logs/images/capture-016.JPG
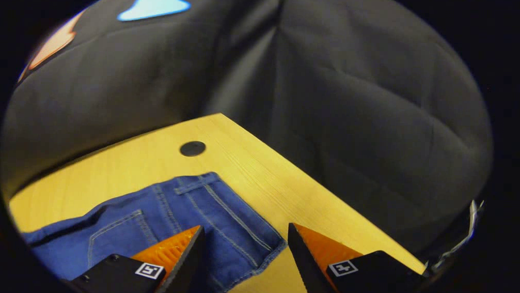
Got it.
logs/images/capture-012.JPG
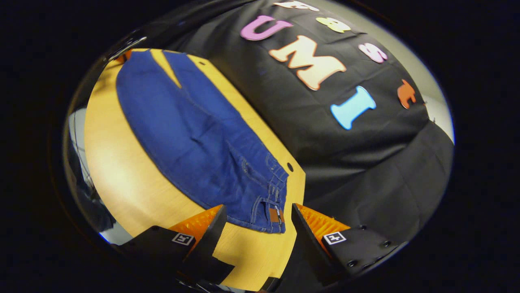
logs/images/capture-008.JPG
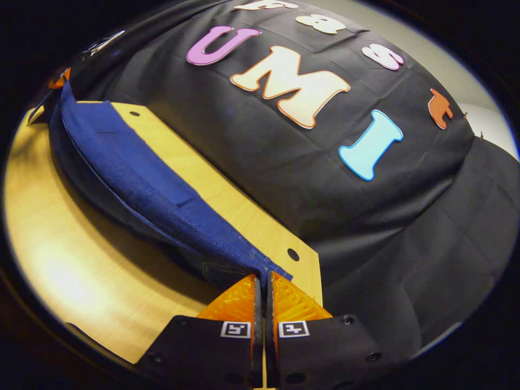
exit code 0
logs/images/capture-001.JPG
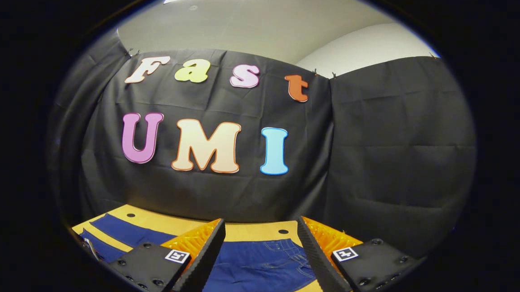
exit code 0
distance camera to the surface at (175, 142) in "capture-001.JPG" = 63.1 centimetres
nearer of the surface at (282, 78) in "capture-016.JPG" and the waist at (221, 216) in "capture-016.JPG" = the waist at (221, 216) in "capture-016.JPG"
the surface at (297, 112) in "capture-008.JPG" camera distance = 47.4 centimetres
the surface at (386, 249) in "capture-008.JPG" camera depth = 62.1 centimetres
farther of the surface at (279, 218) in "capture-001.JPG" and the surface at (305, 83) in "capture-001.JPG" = the surface at (305, 83) in "capture-001.JPG"
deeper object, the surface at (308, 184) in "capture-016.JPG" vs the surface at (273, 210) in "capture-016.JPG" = the surface at (308, 184) in "capture-016.JPG"
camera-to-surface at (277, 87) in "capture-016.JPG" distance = 61.6 centimetres
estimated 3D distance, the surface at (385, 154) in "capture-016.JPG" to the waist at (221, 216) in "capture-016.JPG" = 53.9 centimetres
